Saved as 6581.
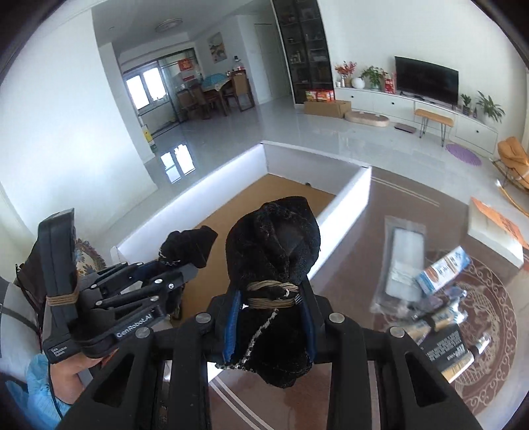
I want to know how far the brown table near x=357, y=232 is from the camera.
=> 375 mm.
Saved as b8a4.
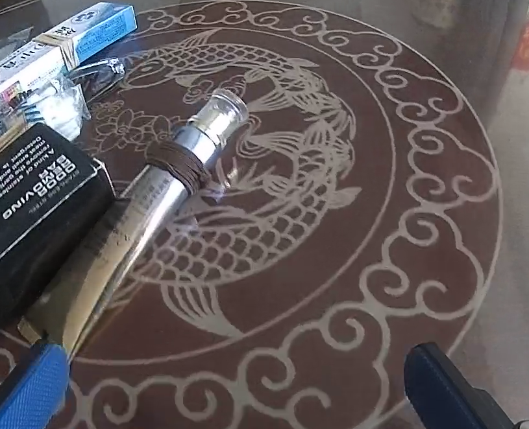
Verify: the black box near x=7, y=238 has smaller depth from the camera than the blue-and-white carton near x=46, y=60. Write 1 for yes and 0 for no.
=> 1
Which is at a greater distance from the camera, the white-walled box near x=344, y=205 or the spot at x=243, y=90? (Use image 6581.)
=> The spot at x=243, y=90.
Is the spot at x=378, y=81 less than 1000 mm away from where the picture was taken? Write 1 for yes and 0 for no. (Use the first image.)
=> 0
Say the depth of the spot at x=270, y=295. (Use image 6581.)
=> 103 mm.
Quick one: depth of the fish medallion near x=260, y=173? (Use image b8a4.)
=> 189 mm.
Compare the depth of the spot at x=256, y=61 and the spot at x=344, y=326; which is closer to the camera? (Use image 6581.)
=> The spot at x=344, y=326.
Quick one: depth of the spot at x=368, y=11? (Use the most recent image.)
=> 282 mm.
